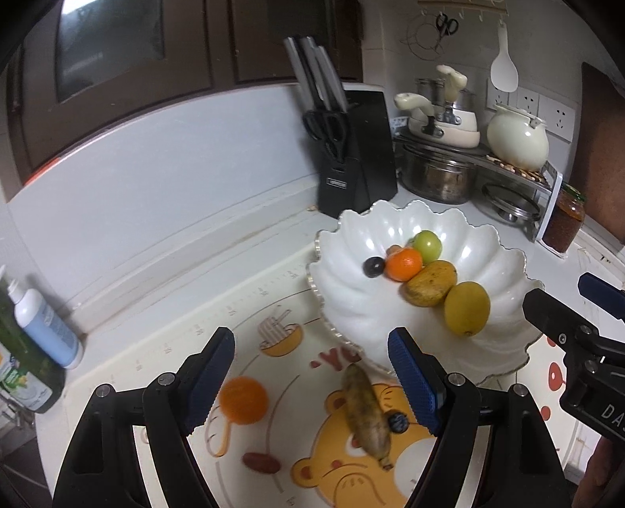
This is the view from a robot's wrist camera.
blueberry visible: Yes
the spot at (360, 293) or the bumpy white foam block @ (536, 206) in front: Not visible
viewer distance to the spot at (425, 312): 26 centimetres
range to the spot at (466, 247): 31 centimetres
